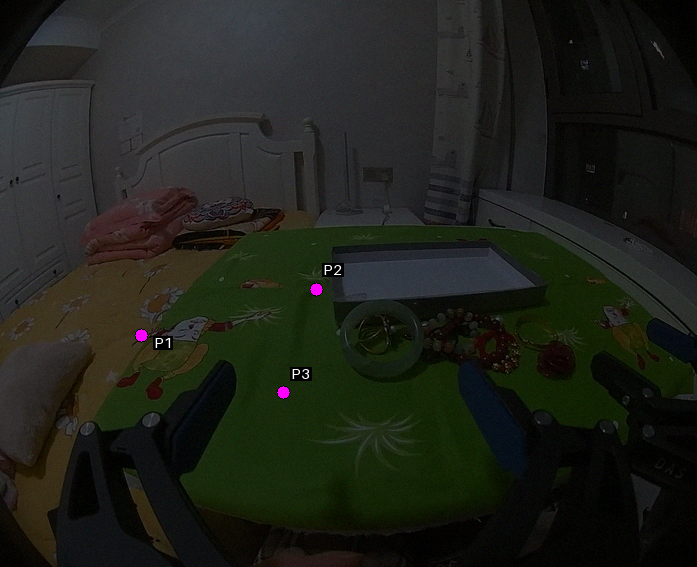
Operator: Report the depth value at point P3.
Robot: Around 21.7 cm
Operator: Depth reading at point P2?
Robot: Around 37.4 cm
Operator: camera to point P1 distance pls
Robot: Around 53.8 cm
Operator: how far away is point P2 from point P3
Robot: Around 18.0 cm
